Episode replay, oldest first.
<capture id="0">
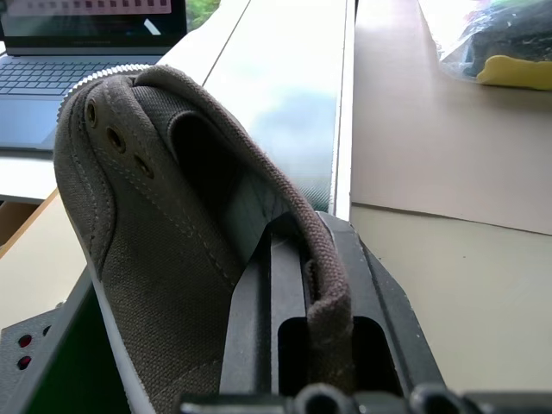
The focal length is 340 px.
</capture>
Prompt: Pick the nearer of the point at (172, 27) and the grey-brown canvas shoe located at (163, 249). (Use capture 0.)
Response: the grey-brown canvas shoe located at (163, 249)

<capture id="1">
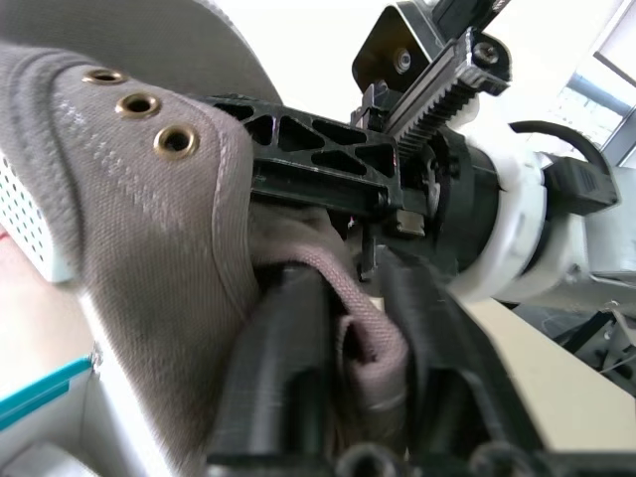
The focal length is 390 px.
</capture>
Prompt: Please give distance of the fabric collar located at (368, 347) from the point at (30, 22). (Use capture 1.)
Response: around 4.6 inches

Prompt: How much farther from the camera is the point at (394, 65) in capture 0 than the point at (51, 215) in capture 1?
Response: 11.4 inches

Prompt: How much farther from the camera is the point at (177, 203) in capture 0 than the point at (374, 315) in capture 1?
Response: 0.8 inches

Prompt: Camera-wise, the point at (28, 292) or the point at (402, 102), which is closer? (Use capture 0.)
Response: the point at (28, 292)

